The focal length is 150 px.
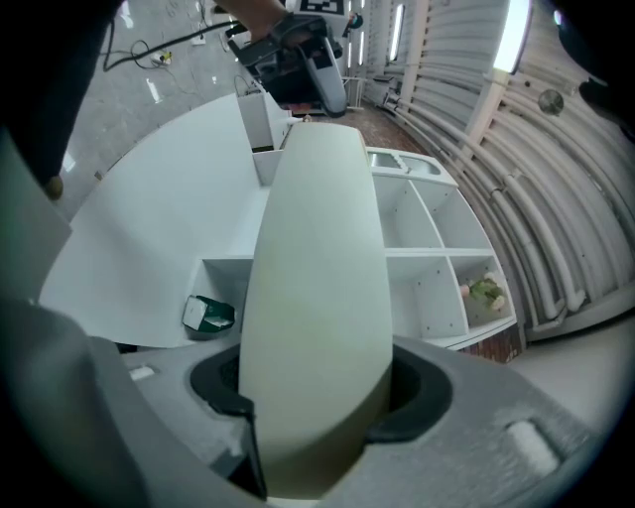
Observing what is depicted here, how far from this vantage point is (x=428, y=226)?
53.4 cm

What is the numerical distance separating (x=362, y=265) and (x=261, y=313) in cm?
5.8

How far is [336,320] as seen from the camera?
0.222ft

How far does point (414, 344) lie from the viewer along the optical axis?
0.067 meters

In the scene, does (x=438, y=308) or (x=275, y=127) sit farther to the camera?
(x=275, y=127)

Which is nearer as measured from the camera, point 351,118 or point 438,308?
point 438,308

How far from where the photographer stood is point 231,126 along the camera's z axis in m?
0.555

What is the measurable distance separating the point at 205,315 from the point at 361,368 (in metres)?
0.482

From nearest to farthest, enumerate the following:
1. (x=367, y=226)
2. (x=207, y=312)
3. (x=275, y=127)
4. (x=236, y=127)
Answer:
(x=367, y=226) < (x=207, y=312) < (x=236, y=127) < (x=275, y=127)

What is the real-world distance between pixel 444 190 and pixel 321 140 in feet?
3.138

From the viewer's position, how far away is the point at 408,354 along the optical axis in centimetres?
6.0

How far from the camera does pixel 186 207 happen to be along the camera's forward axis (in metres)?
0.382

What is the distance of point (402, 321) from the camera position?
56.8cm

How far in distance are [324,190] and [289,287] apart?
0.067m

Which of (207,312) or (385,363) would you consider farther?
(207,312)

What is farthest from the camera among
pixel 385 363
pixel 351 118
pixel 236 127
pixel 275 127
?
pixel 351 118

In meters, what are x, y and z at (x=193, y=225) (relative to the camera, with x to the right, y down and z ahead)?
(-0.426, -0.094, 0.423)

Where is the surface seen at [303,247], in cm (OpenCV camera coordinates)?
(-0.8, -0.3, 8.1)

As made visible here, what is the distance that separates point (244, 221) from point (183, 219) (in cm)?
42.3

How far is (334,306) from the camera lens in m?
0.070

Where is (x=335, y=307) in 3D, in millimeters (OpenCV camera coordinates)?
(9, 26, 70)

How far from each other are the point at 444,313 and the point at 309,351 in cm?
60.3

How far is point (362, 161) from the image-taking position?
0.357 feet
